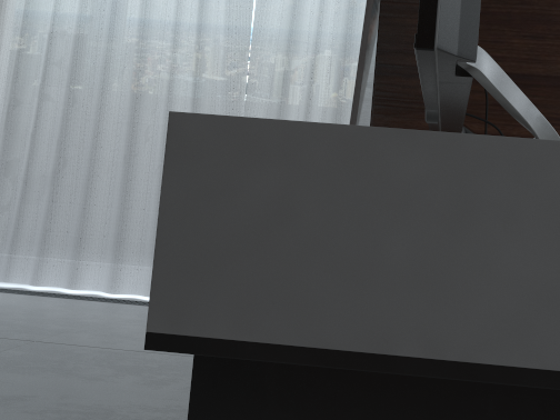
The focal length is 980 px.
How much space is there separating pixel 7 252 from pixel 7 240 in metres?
0.05

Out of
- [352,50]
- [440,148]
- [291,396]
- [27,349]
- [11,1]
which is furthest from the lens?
[11,1]

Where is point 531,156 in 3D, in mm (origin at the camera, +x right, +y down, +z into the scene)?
(209, -44, 801)

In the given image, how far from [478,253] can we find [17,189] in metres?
3.61

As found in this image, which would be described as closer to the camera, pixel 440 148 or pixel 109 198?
pixel 440 148

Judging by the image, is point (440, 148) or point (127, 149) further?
point (127, 149)

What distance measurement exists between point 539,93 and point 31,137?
2.54 meters

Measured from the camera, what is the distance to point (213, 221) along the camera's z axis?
2.77 feet

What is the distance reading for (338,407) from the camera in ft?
3.29

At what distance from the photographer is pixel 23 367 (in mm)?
2423

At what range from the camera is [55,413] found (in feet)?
6.45

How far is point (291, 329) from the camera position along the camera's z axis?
32.8 inches

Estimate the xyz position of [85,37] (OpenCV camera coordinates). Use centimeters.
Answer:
(-81, -72, 410)

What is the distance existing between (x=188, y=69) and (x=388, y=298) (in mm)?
3364

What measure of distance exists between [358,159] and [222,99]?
3.25m

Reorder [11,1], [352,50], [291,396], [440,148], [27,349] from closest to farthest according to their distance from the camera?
[440,148] → [291,396] → [27,349] → [352,50] → [11,1]

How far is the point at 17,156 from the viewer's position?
165 inches

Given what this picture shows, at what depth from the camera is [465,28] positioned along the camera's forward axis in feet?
3.15

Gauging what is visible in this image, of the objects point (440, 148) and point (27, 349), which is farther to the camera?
point (27, 349)

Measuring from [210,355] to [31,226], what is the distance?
11.4ft

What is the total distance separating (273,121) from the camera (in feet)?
2.75

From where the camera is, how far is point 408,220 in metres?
0.82

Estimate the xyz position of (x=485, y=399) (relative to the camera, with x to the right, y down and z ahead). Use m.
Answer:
(0.20, 0.19, 0.98)
